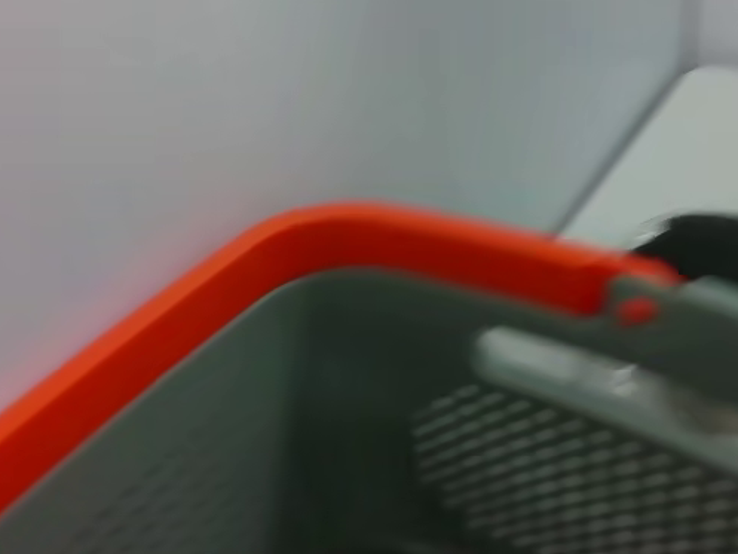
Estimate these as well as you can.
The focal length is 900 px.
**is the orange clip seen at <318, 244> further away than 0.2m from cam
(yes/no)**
Yes

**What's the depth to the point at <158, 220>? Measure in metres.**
0.301m

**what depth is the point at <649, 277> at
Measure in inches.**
10.8in

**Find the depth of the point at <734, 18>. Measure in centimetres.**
69.8cm

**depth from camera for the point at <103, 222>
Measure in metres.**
0.281m

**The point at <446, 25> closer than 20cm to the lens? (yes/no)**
No

